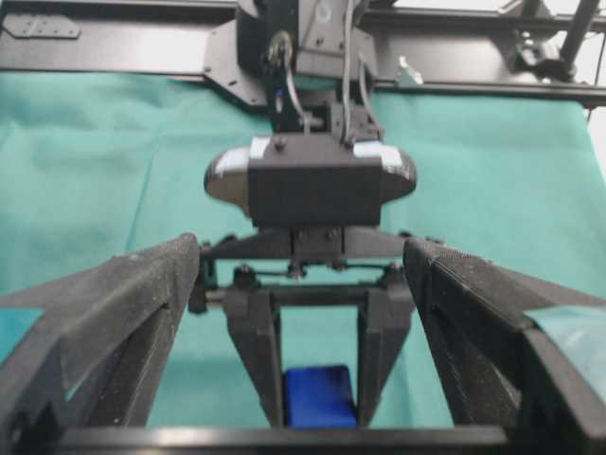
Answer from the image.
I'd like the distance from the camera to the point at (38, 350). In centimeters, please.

Roughly 8.9 centimeters.

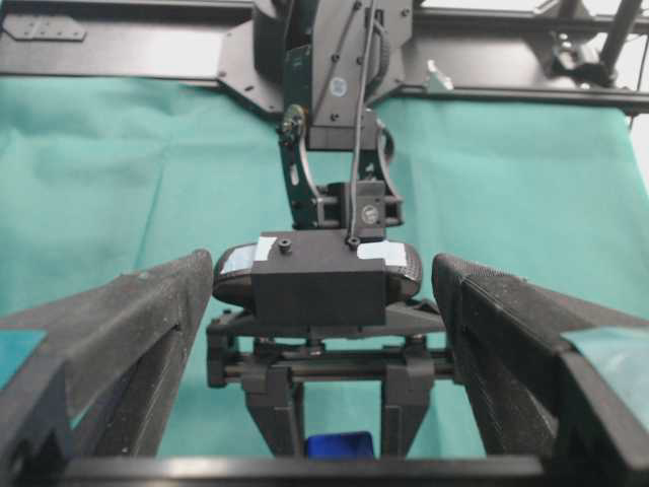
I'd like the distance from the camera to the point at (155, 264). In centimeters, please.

Roughly 53.3 centimeters.

